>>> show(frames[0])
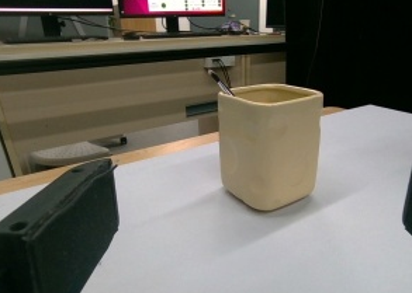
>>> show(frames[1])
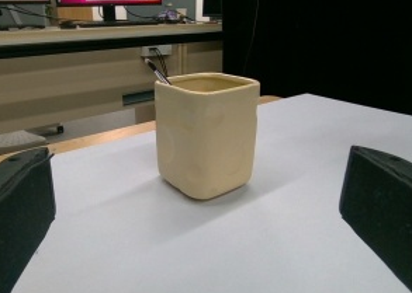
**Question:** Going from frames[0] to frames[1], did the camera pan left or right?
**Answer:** Right

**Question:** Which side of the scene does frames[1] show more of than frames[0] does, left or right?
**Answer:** Right

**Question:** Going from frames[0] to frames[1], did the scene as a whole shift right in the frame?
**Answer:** No

